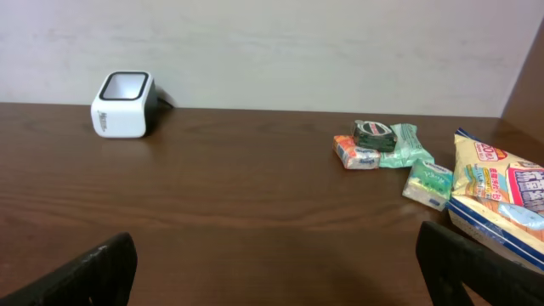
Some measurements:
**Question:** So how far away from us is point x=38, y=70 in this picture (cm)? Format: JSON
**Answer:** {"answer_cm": 57.1}

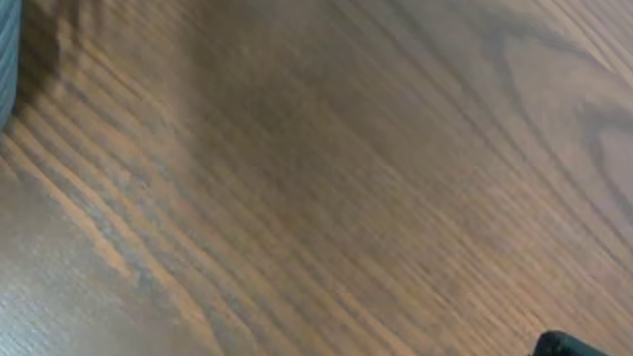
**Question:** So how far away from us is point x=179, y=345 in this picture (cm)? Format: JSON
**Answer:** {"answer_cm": 32.7}

